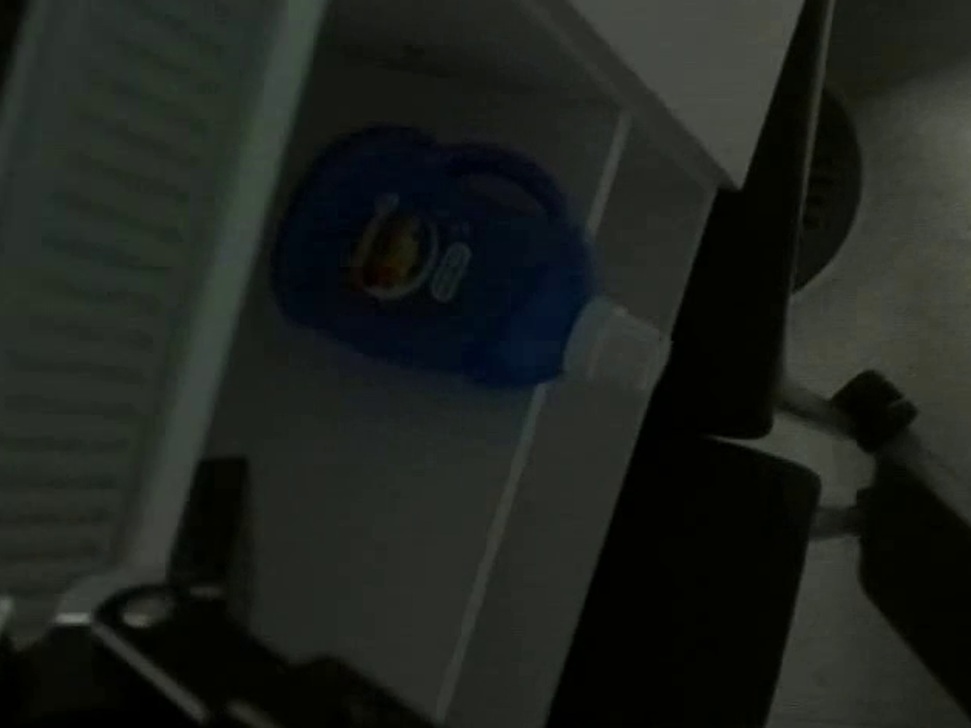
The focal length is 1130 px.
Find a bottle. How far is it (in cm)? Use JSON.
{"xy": [434, 267], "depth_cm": 34.4}
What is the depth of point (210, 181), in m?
0.186
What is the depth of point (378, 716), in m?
0.094
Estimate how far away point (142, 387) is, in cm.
18.6
